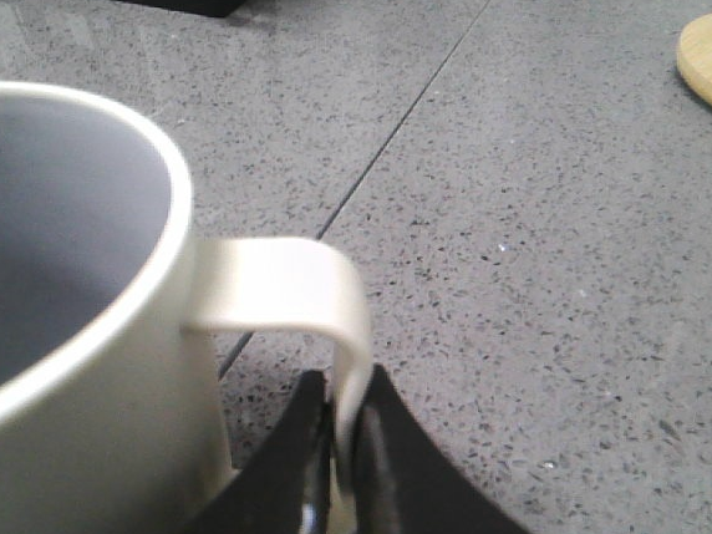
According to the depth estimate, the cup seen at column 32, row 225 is 116 mm from the camera.
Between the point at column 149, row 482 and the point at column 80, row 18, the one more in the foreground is the point at column 149, row 482.
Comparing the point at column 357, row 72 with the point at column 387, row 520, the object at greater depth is the point at column 357, row 72.
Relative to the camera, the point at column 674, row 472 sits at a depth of 163 mm.
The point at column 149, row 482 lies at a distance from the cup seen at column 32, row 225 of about 59 mm.
